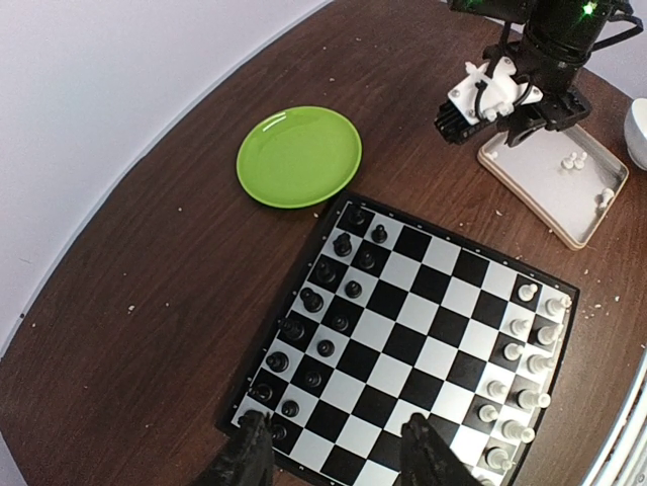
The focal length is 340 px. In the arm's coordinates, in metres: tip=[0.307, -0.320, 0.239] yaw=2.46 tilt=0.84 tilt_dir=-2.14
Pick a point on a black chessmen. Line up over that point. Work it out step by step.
Black chessmen: pixel (313, 303)
Going straight down, the gripper lands at: (364, 405)
Offset right in the image ≈ -0.043 m
Offset up in the image ≈ 0.091 m
Image right, in the arm's axes = (cos(yaw), sin(yaw)) = (cos(2.46), sin(2.46)) = (-0.777, 0.630)
Image up, in the arm's axes = (-sin(yaw), cos(yaw)) = (-0.630, -0.777)
Move = offset right · image right + offset up · image up = -0.043 · (-0.777, 0.630) + 0.091 · (-0.630, -0.777) = (-0.024, -0.098) m
New position = tip + move = (0.307, -0.320) + (-0.024, -0.098) = (0.283, -0.418) m
Length of the move = √((-0.024)² + (-0.098)²) = 0.101 m
Lined up already (within 0.02 m)? 0.101 ≥ 0.02, so no
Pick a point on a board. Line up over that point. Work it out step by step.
Board: pixel (421, 343)
Going straight down, the gripper lands at: (364, 405)
Offset right in the image ≈ 0.052 m
Offset up in the image ≈ 0.055 m
Image right, in the arm's axes = (cos(yaw), sin(yaw)) = (cos(2.46), sin(2.46)) = (-0.777, 0.630)
Image up, in the arm's axes = (-sin(yaw), cos(yaw)) = (-0.630, -0.777)
Move = offset right · image right + offset up · image up = 0.052 · (-0.777, 0.630) + 0.055 · (-0.630, -0.777) = (-0.075, -0.010) m
New position = tip + move = (0.307, -0.320) + (-0.075, -0.010) = (0.232, -0.330) m
Length of the move = √((-0.075)² + (-0.010)²) = 0.076 m
Lined up already (within 0.02 m)? 0.076 ≥ 0.02, so no
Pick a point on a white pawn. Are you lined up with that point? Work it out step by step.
White pawn: pixel (529, 399)
Going straight down, the gripper lands at: (364, 405)
Offset right in the image ≈ 0.154 m
Offset up in the image ≈ -0.008 m
Image right, in the arm's axes = (cos(yaw), sin(yaw)) = (cos(2.46), sin(2.46)) = (-0.777, 0.630)
Image up, in the arm's axes = (-sin(yaw), cos(yaw)) = (-0.630, -0.777)
Move = offset right · image right + offset up · image up = 0.154 · (-0.777, 0.630) + (-0.008) · (-0.630, -0.777) = (-0.115, 0.103) m
New position = tip + move = (0.307, -0.320) + (-0.115, 0.103) = (0.192, -0.217) m
Length of the move = √((-0.115)² + 0.103²) = 0.154 m
Lined up (within 0.02 m)? 0.154 ≥ 0.02, so no
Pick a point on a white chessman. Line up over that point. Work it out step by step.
White chessman: pixel (527, 293)
Going straight down, the gripper lands at: (364, 405)
Offset right in the image ≈ 0.163 m
Offset up in the image ≈ 0.095 m
Image right, in the arm's axes = (cos(yaw), sin(yaw)) = (cos(2.46), sin(2.46)) = (-0.777, 0.630)
Image up, in the arm's axes = (-sin(yaw), cos(yaw)) = (-0.630, -0.777)
Move = offset right · image right + offset up · image up = 0.163 · (-0.777, 0.630) + 0.095 · (-0.630, -0.777) = (-0.187, 0.029) m
New position = tip + move = (0.307, -0.320) + (-0.187, 0.029) = (0.120, -0.291) m
Length of the move = √((-0.187)² + 0.029²) = 0.189 m
Lined up already (within 0.02 m)? 0.189 ≥ 0.02, so no
